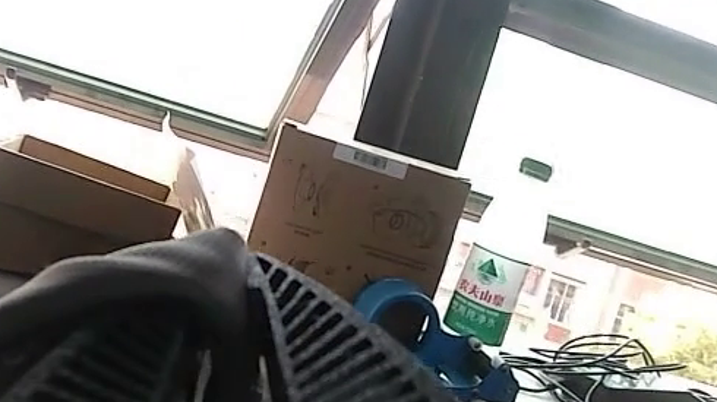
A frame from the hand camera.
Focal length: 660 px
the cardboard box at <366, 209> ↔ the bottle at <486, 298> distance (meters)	0.121
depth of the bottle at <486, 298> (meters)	0.551
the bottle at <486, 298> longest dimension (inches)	6.1
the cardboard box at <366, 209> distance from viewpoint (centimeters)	56.9
